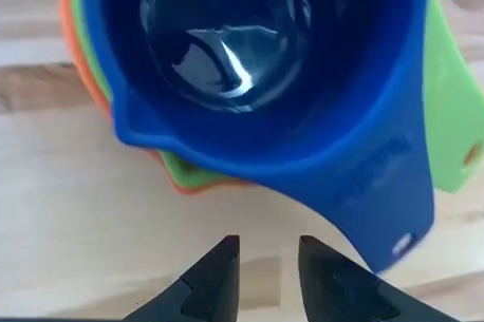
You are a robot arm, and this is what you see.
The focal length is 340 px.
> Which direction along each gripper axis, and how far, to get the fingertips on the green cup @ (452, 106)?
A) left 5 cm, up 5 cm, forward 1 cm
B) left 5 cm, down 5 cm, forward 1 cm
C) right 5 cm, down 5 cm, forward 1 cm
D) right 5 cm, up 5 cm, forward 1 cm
D
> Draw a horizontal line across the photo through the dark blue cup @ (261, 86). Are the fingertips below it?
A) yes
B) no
A
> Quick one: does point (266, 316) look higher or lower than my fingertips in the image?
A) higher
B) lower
B
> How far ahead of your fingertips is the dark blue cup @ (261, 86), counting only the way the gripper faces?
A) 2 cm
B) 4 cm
B
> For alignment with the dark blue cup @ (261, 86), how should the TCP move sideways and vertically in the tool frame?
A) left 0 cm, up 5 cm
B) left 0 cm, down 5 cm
A
